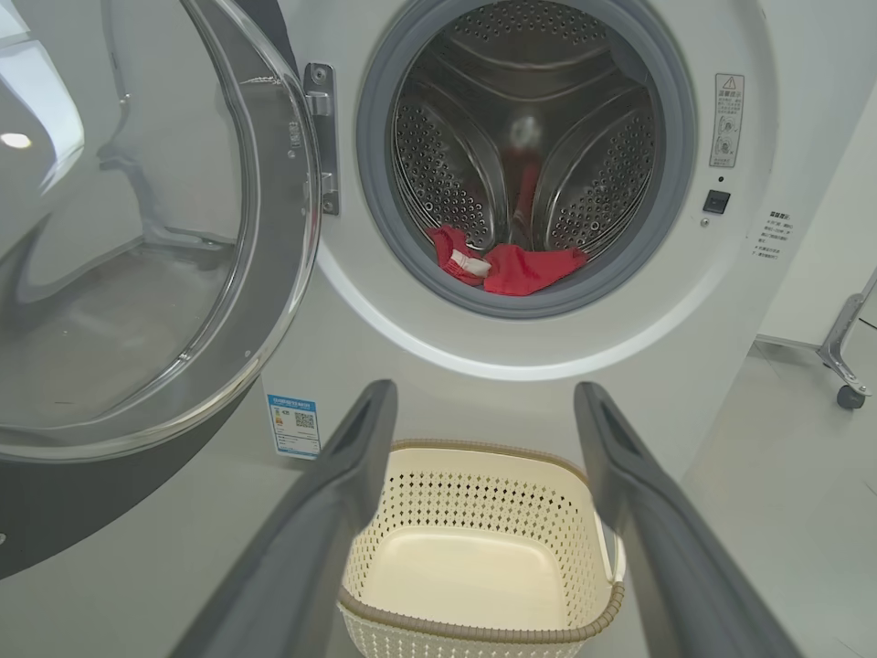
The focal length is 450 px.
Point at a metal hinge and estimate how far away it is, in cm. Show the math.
Position in the image: (321, 74)
Edge pixels: (317, 63), (324, 213)
Span in pixels = sqrt((324 - 317)**2 + (213 - 63)**2) = 150 px
True span ~ 13.9 cm
Distance = focal length * true span / span in pixels = 450 * 13.9 / 150 = 41.7 cm
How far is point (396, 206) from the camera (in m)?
0.481
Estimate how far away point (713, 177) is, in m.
0.432
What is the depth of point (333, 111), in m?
0.431
